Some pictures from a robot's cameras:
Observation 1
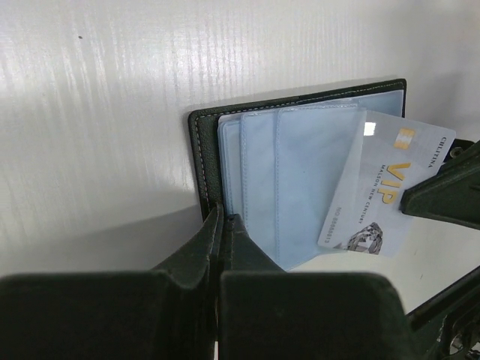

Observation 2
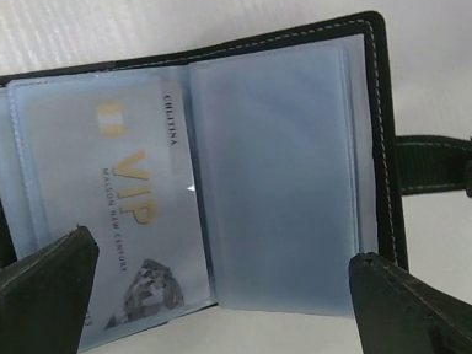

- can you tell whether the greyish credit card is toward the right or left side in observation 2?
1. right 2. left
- 2
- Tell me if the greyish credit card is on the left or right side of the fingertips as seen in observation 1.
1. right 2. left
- 1
